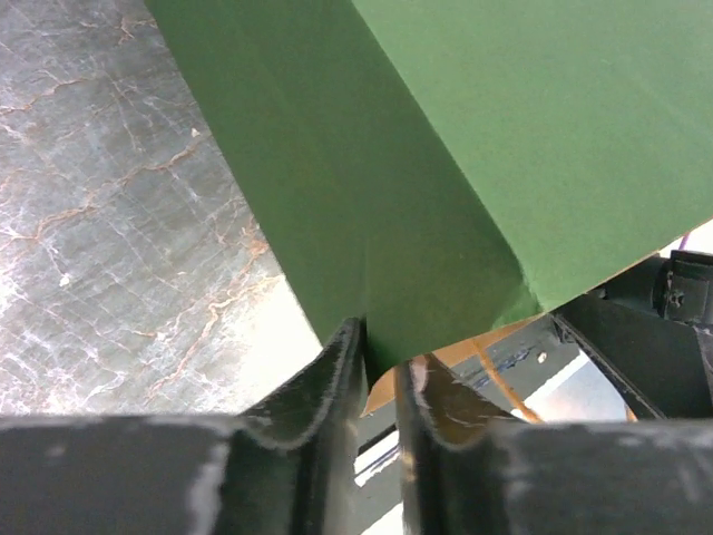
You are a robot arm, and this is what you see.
[request] Which one is closer to the lens, the surface at (99, 319) or the surface at (361, 357), in this image?
[reply] the surface at (361, 357)
[request] Who's farther from the camera here, the surface at (464, 259) or the surface at (710, 409)?
[reply] the surface at (710, 409)
[request] is the camera less than 200 mm away from the surface at (259, 334)
[reply] no
[request] Tell me the distance from the viewpoint to the surface at (125, 116). (Unit: millimetres)
[reply] about 264 mm
[request] From where this photo was taken, how far away is the surface at (538, 260) (millimetres)?
[reply] about 89 mm
[request] What is the true 3D distance from the surface at (259, 334) to the surface at (538, 260) (millimetres)?
[reply] about 260 mm
[request] For the log: distance between the surface at (361, 357) and the surface at (710, 409) (millimetres)?
[reply] about 142 mm
